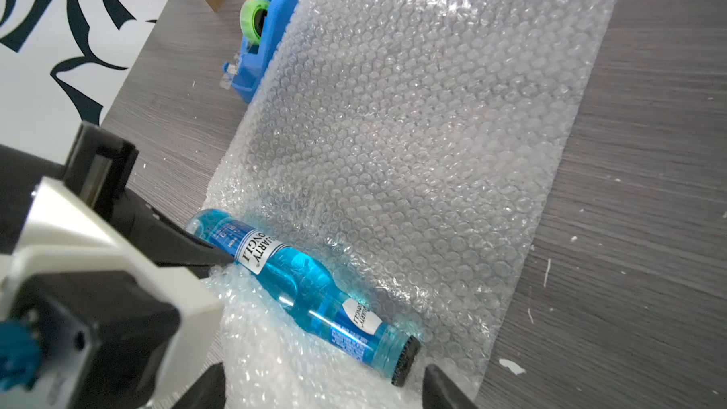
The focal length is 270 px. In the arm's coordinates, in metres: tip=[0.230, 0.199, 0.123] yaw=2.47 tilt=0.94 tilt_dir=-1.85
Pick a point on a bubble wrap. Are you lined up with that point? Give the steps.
Bubble wrap: pixel (414, 125)
Spot straight below the gripper: (398, 360)
Offset right in the picture ≈ 0.026 m
Offset up in the picture ≈ 0.166 m
Picture right, in the arm's axes = (cos(yaw), sin(yaw)) = (cos(2.47), sin(2.47)) = (-0.783, 0.622)
Picture up, in the arm's axes = (-sin(yaw), cos(yaw)) = (-0.622, -0.783)
Move = offset right * picture right + offset up * picture up = 0.026 * (-0.783, 0.622) + 0.166 * (-0.622, -0.783) = (-0.124, -0.114) m
Goal = tip + move = (0.230, 0.199) + (-0.124, -0.114) = (0.106, 0.085) m
Distance to move = sqrt((-0.124)^2 + (-0.114)^2) = 0.168 m
Lined up (within 0.02 m)? 0.168 >= 0.02, so no
